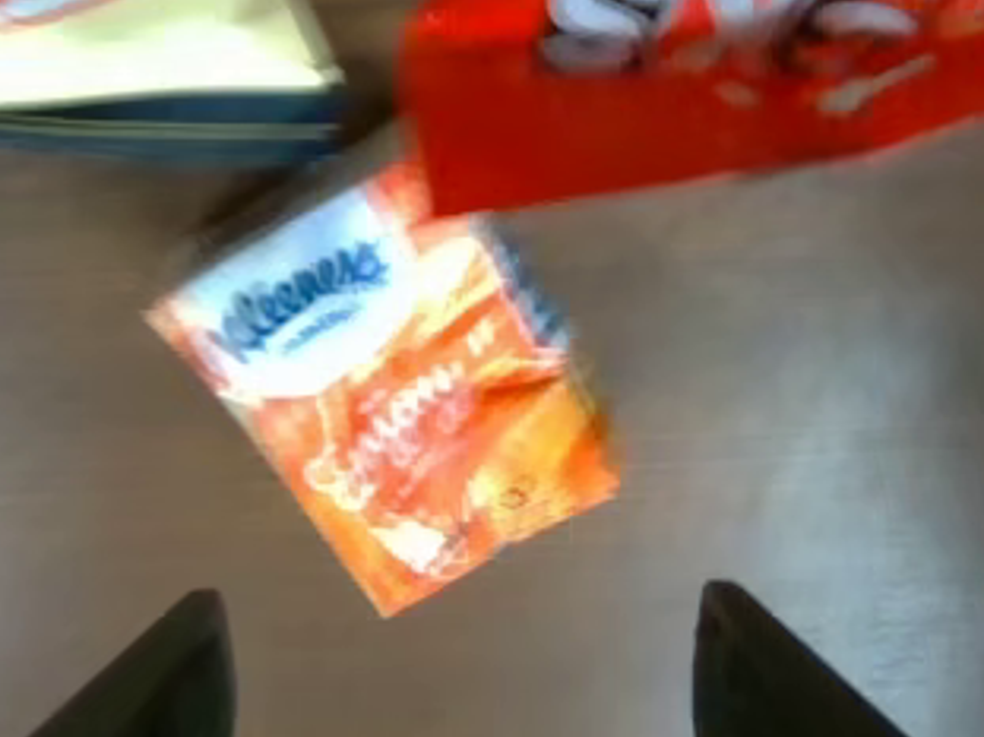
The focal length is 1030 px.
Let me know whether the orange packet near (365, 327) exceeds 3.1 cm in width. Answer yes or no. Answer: yes
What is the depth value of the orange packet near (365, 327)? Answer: approximately 16.4 cm
